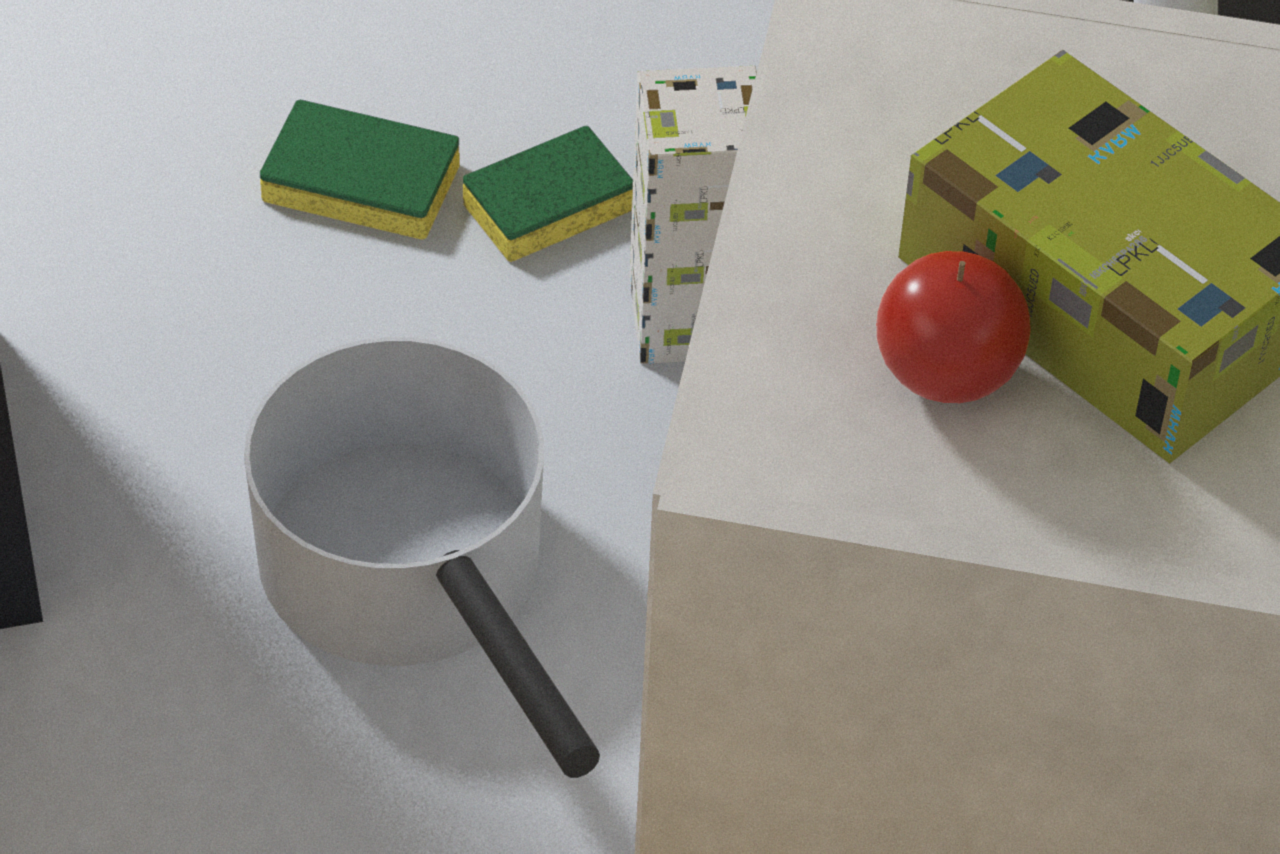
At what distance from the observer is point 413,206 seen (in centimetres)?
224.4

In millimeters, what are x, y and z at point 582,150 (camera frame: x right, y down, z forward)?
(-37, -176, 2279)

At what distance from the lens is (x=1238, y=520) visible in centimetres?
149.5

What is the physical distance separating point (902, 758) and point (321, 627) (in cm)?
53.8

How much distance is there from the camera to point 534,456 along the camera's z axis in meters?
2.061

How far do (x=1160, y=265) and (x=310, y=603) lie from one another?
68.5 centimetres

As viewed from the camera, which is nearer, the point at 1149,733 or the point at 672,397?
the point at 1149,733

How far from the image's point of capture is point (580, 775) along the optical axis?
1.877m

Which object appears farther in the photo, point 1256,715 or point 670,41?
point 670,41

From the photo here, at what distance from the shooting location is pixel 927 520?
1490mm

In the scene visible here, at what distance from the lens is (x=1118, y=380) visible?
150.8cm

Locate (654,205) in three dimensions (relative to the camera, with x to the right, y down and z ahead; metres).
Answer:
(0.008, -0.129, 2.092)

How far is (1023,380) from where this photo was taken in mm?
1541

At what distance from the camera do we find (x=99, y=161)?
90.46 inches

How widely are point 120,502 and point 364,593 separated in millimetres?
204

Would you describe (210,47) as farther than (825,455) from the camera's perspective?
Yes

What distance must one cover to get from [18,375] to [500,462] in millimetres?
306

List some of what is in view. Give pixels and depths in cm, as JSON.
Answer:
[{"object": "pot", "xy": [402, 495], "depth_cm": 212.4}, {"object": "sponge", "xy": [548, 193], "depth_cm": 225.4}]
